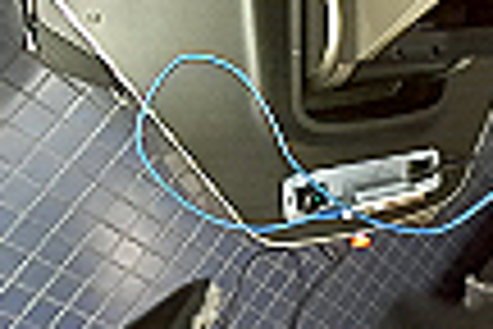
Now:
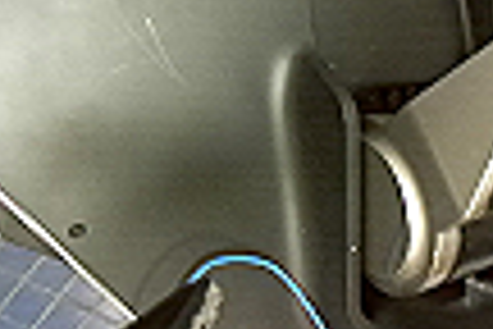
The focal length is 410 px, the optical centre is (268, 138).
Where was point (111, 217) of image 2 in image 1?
[119, 11]
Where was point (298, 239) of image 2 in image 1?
[257, 52]
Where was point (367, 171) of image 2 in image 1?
out of view
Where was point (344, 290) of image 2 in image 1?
[289, 84]
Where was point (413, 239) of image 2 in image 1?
[332, 25]
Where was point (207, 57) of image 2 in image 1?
out of view
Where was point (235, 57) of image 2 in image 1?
out of view
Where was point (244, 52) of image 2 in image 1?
out of view
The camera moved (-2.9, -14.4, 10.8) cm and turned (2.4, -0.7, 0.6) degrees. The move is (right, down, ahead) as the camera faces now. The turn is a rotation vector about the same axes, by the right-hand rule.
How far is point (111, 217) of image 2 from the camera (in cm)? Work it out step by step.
Same point in image 1: (119, 11)
Lens distortion: small
Corrected for the turn = (119, 11) rotated by (-2.4, 0.7, -0.6) degrees = (125, 32)
Disparity in y = 32 - 217 = -185 px
Pixels from centre = 32 - 138 = -106 px
Depth = (focal length × move down - pixels from centre × move ahead) / disparity = (410 × (-14.4) - (-106) × 10.8) / (-185) = (-5904 - (-1144.8)) / (-185) = -4759.2 / (-185) = 25.7 cm
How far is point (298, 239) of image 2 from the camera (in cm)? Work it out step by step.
Same point in image 1: (257, 52)
Lens distortion: small
Corrected for the turn = (257, 52) rotated by (-2.4, 0.7, -0.6) degrees = (261, 70)
Disparity in y = 70 - 239 = -169 px
Pixels from centre = 70 - 138 = -68 px
Depth = (focal length × move down - pixels from centre × move ahead) / disparity = (410 × (-14.4) - (-68) × 10.8) / (-169) = (-5904 - (-734.4)) / (-169) = -5169.6 / (-169) = 30.6 cm
